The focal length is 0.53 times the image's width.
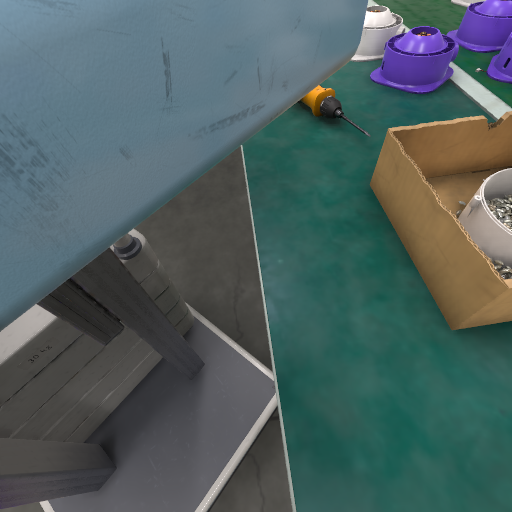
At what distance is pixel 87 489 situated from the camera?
1.972ft

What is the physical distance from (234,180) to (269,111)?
1.552 meters

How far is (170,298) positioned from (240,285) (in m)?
0.513

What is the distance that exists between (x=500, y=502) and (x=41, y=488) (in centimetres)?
63.8

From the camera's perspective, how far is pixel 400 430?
22.6cm

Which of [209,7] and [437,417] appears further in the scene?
[437,417]

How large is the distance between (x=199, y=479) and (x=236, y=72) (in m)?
0.812

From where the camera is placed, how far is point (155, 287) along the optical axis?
0.629m

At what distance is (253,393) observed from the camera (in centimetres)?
74.1

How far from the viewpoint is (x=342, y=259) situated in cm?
32.4

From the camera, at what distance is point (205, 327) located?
857 millimetres

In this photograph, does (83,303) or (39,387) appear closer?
(83,303)

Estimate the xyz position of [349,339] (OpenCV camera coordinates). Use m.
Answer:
(0.090, 0.080, 0.271)

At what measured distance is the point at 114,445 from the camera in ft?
2.279

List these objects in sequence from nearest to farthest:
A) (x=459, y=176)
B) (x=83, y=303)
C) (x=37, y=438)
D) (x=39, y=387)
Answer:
(x=83, y=303), (x=459, y=176), (x=39, y=387), (x=37, y=438)

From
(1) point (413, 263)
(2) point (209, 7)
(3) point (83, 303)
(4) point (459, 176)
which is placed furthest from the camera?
(4) point (459, 176)

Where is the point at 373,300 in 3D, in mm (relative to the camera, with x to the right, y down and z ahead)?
(122, 46, 292)

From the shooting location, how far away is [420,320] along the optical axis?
277 millimetres

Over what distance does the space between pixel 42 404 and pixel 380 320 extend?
0.625m

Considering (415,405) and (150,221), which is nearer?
(415,405)

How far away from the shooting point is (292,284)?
12.20 inches

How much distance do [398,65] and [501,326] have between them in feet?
1.601

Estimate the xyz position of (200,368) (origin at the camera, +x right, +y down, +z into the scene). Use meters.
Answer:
(-0.154, 0.312, 0.779)
